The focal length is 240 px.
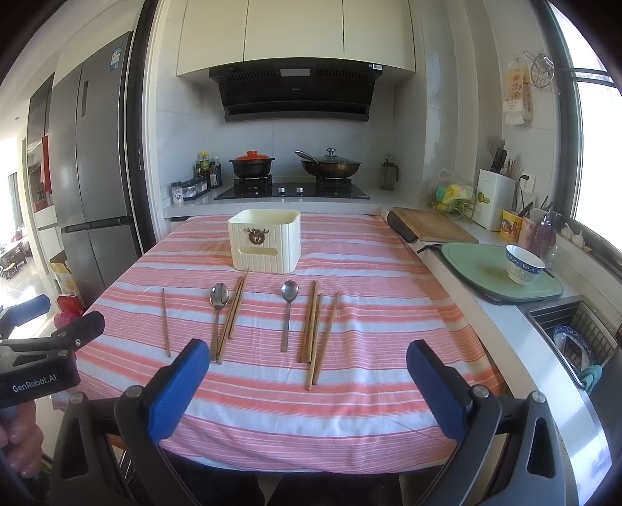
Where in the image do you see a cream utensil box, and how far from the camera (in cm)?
(264, 240), 53.7 cm

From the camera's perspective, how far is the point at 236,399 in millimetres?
275

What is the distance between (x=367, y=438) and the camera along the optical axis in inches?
9.40

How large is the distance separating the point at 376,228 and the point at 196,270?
64.4cm

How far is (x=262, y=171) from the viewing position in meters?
1.19

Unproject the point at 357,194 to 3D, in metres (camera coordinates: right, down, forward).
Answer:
(0.257, -0.382, 1.163)

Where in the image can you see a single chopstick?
(165, 322)

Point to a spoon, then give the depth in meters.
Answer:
[219,298], 0.463 meters

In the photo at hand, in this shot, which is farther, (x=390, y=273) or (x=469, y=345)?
(x=390, y=273)

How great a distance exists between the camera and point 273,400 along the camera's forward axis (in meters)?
0.28

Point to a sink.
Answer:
(575, 335)

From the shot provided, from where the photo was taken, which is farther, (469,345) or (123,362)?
(469,345)

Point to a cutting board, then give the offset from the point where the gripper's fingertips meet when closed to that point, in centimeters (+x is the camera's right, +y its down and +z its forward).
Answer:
(432,230), offset (38.4, -15.6, 52.7)

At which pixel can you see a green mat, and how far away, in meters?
(502, 273), 0.438 meters

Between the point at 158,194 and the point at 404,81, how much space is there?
1470 mm

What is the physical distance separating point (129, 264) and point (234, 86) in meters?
1.17

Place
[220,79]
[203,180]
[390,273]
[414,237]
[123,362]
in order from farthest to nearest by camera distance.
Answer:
[203,180] → [220,79] → [414,237] → [390,273] → [123,362]

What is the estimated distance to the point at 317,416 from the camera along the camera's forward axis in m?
0.26

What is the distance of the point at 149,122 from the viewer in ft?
2.42

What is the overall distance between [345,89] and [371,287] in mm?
1188

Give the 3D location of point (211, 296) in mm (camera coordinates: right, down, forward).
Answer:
(-198, 57, 467)

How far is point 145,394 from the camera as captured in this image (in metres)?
0.06

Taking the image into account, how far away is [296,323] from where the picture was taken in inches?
16.74
